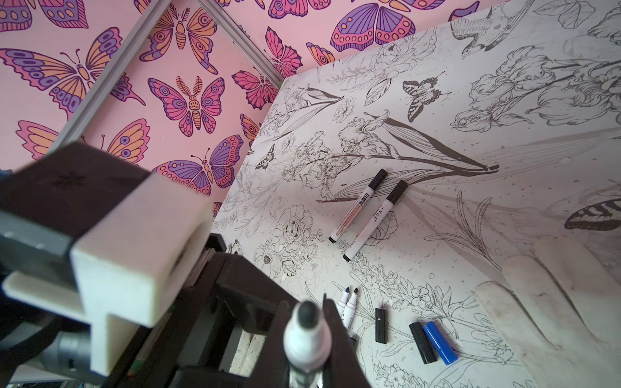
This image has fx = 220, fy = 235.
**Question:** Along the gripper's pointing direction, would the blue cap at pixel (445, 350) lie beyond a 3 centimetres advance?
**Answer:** Yes.

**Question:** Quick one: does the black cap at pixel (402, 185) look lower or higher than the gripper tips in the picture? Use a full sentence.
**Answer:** The black cap at pixel (402, 185) is higher in the picture.

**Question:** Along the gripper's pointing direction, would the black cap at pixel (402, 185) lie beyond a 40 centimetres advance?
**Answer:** No.

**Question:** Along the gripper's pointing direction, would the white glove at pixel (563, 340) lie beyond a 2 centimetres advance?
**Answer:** Yes.

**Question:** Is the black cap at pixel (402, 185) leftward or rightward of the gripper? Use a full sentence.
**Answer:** From the hand's current position, the black cap at pixel (402, 185) is to the right.

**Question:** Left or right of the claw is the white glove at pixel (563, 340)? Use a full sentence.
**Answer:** Relative to the end effector, the white glove at pixel (563, 340) falls on the right.

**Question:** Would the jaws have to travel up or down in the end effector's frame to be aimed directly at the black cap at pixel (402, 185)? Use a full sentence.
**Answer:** In the end effector's frame, the vertical direction toward the black cap at pixel (402, 185) is down.

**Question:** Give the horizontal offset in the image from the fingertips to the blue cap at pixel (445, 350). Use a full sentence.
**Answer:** Centering the tool tip on the blue cap at pixel (445, 350) calls for a sideways translation of 0.137 metres to the right.

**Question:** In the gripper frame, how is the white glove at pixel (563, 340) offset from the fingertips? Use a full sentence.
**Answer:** The hand-frame displacement from the fingertips to the white glove at pixel (563, 340) is 0.208 metres to the right, 0.092 metres down and 0.046 metres forward.

